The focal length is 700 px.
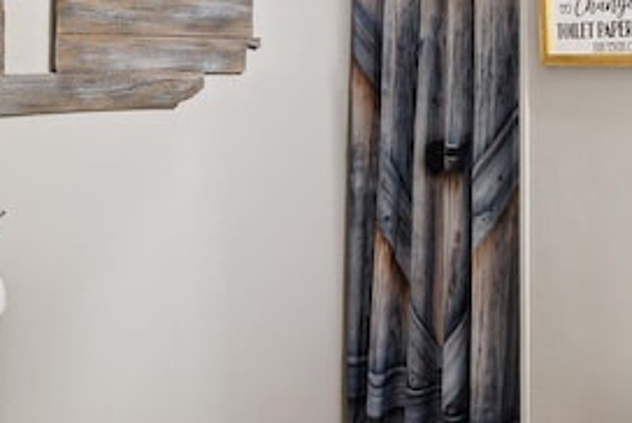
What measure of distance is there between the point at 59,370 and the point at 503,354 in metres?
1.12

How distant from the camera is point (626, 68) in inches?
47.7

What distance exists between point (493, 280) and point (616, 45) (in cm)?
72

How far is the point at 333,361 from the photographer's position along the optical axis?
2.35m

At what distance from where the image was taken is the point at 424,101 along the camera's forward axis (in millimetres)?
1923

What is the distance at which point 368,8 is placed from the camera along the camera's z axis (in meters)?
2.14

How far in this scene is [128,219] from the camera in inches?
77.3

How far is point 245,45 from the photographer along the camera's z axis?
2042mm

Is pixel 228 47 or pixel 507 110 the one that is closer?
pixel 507 110

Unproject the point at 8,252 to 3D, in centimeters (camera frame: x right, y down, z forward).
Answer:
(-72, 9, 183)

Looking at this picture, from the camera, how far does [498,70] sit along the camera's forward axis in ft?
5.52

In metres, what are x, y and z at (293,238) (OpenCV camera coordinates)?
(-0.05, 0.08, 2.22)

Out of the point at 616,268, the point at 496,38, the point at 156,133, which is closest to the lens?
the point at 616,268

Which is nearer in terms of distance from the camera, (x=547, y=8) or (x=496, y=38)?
(x=547, y=8)

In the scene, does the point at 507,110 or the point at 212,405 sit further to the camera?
the point at 212,405

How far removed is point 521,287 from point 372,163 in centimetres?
80

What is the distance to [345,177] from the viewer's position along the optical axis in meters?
2.28

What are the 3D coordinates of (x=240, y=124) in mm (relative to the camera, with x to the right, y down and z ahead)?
(-206, -259, 2082)

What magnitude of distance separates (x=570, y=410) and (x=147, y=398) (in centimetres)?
116

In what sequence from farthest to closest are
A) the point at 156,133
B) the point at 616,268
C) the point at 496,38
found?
1. the point at 156,133
2. the point at 496,38
3. the point at 616,268

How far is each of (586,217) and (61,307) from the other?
4.31ft

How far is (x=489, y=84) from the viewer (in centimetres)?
169

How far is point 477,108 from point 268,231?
779 mm
